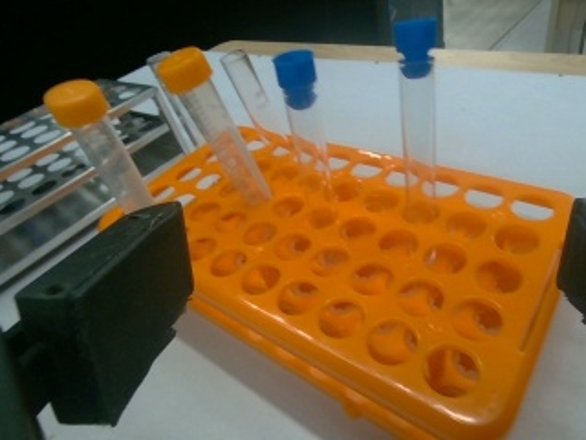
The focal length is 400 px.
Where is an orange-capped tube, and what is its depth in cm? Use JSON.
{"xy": [182, 68], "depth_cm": 16.3}
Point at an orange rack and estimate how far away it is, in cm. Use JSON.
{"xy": [398, 307], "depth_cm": 15.4}
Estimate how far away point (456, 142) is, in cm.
31.8
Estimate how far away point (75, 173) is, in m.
0.303
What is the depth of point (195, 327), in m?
0.225
